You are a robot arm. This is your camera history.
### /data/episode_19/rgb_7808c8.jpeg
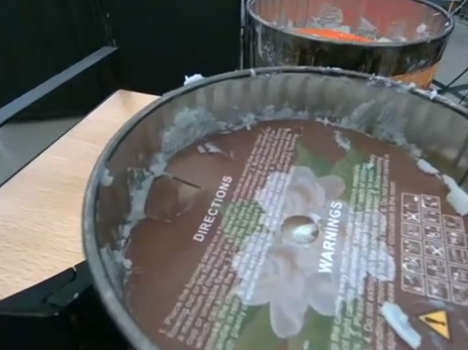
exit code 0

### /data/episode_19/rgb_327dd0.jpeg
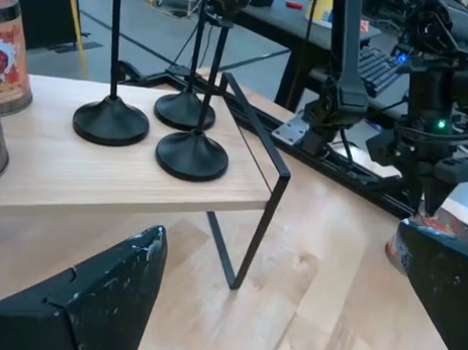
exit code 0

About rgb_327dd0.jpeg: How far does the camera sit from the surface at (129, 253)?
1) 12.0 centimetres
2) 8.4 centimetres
2) 8.4 centimetres
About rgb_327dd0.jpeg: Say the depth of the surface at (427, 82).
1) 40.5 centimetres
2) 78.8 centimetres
1) 40.5 centimetres
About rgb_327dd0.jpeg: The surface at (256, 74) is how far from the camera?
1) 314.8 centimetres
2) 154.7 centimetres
1) 314.8 centimetres
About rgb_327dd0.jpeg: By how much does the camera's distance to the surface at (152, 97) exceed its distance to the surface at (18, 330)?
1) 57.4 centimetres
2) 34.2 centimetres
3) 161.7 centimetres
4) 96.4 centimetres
2) 34.2 centimetres
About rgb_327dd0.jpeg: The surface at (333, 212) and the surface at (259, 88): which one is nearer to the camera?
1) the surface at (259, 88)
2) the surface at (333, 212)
2) the surface at (333, 212)
